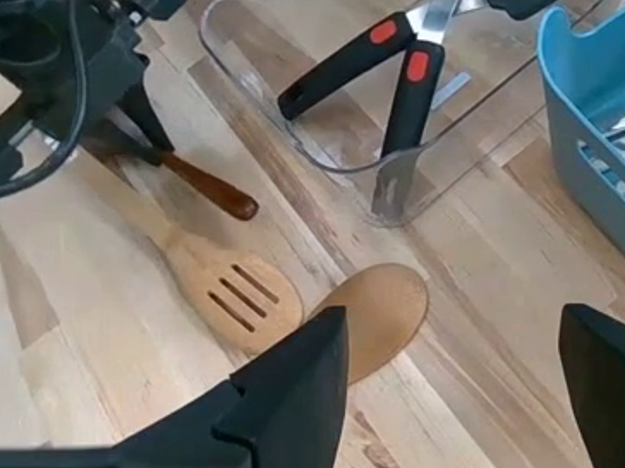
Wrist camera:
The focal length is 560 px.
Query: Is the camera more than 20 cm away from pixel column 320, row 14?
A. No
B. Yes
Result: B
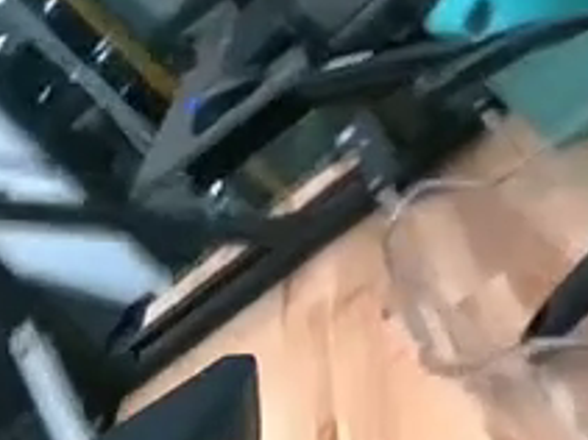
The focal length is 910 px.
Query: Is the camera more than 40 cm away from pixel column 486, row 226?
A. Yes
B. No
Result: A
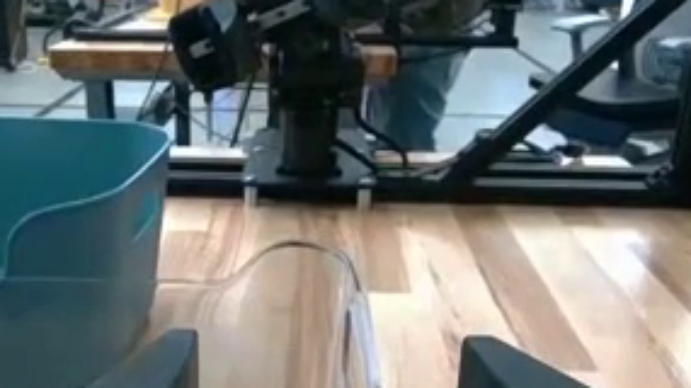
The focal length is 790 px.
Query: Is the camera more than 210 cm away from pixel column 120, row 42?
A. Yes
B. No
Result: B
